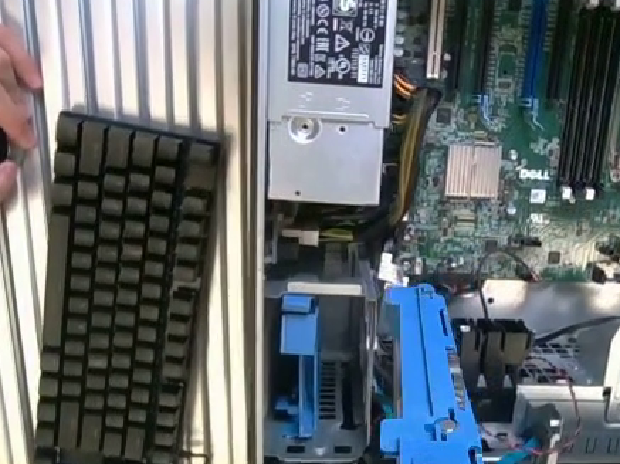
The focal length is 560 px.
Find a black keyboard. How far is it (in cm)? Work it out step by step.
Pixel: (134, 189)
Opposite edges: (43, 346), (189, 360)
Apparent span = √((189 - 43)² + (360 - 346)²) = 147 px
Real span ≈ 12.5 cm
Distance = focal length · real span / apparent span = 560 · 12.5 / 147 = 47.6 cm
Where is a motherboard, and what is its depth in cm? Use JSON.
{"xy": [595, 51], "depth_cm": 45.6}
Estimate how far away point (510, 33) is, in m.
0.446
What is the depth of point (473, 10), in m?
0.439
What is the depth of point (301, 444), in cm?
39.1
